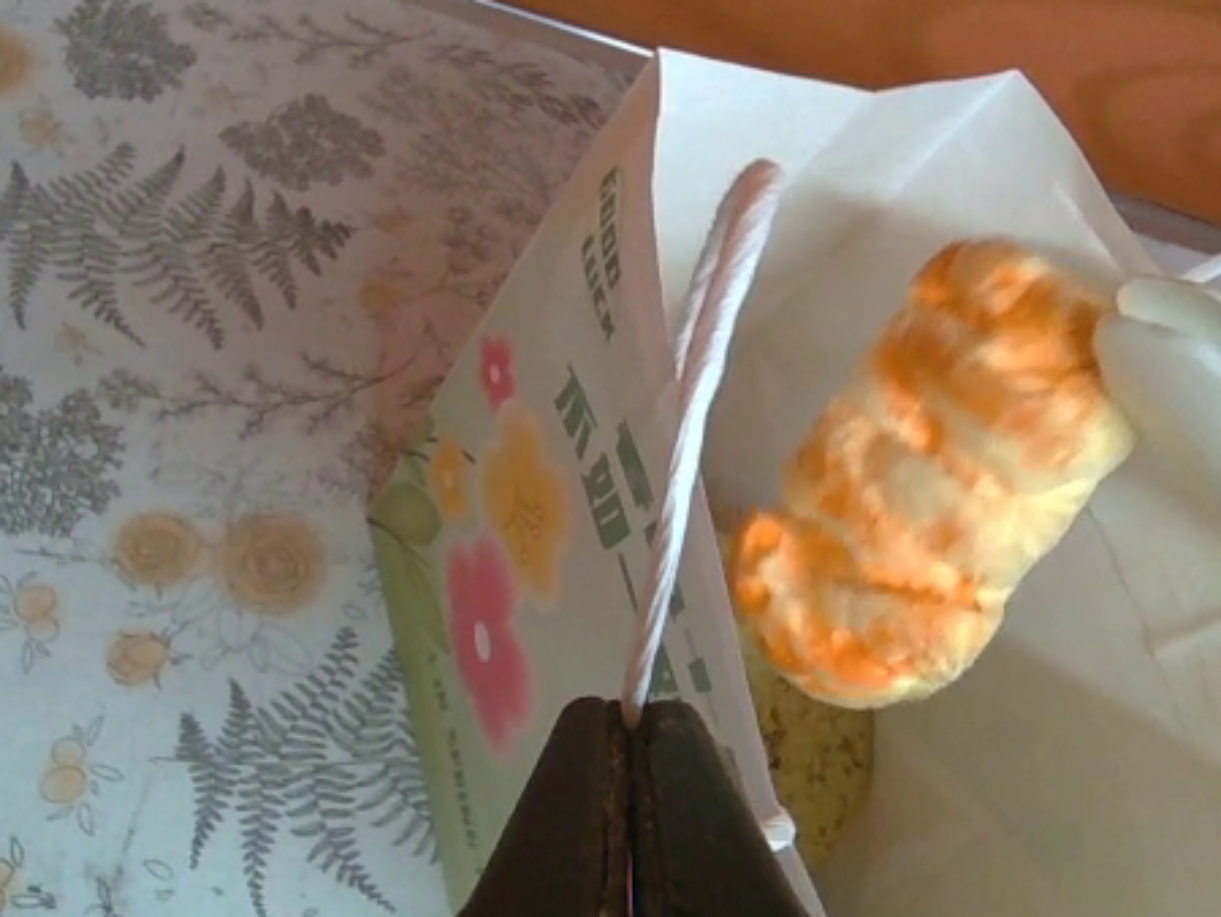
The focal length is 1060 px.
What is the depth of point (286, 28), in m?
0.522
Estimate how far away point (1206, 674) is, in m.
0.241
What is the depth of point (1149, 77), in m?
0.708
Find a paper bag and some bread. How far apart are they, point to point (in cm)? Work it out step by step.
Paper bag: at (1157, 769), depth ≈ 24.6 cm
Bread: at (975, 430), depth ≈ 22.2 cm
Gap across the image ≈ 9.6 cm
Depth gap = 24.6 − 22.2 = 2.4 cm
Total distance = √(gap across the image² + depth gap²) = √(9.6² + 2.4²) = 9.9 cm
